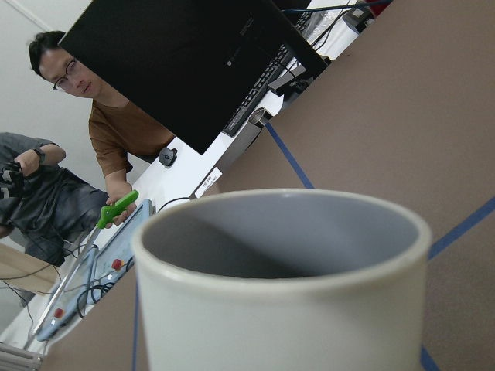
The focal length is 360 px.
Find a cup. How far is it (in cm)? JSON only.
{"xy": [255, 254], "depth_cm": 14.6}
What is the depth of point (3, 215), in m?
1.70
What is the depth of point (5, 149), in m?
1.65
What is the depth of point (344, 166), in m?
0.47
